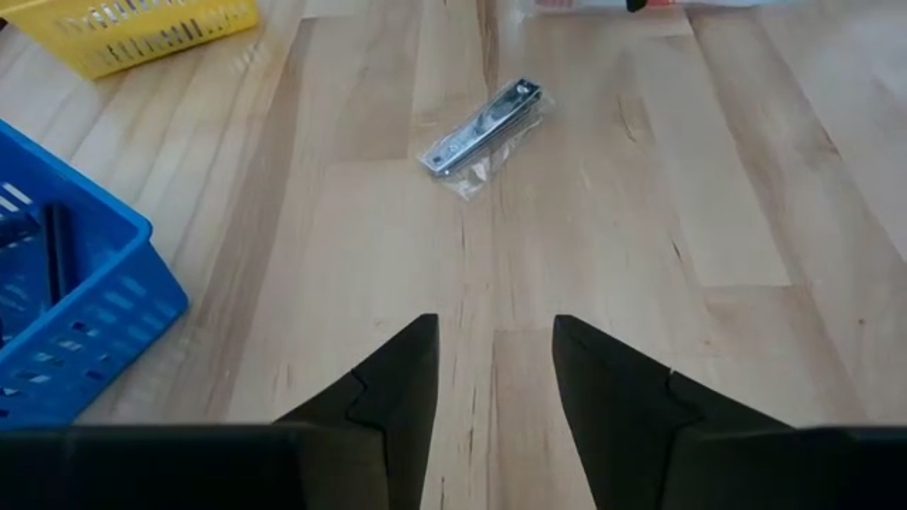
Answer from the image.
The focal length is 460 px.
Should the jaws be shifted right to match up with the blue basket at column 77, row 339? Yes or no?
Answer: No.
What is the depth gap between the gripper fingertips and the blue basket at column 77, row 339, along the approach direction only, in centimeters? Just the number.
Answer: 4.9
